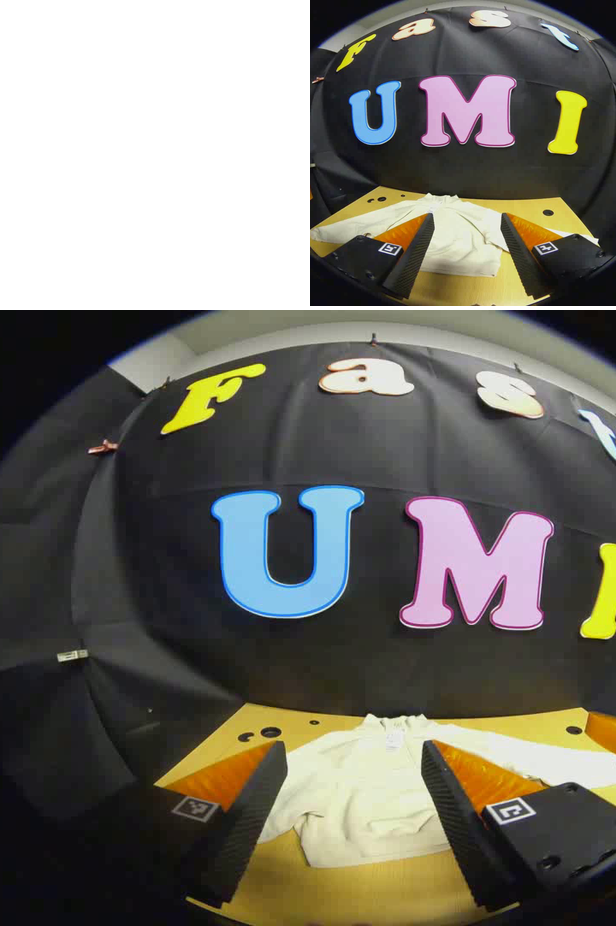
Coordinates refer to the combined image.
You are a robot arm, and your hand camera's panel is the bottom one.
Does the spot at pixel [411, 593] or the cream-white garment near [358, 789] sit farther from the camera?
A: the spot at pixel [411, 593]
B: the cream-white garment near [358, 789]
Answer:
A: the spot at pixel [411, 593]
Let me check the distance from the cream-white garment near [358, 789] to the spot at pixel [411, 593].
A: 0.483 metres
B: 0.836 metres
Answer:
A: 0.483 metres
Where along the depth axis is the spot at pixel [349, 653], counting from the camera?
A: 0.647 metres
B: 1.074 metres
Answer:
A: 0.647 metres
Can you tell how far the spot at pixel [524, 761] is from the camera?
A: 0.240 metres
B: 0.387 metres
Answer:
B: 0.387 metres
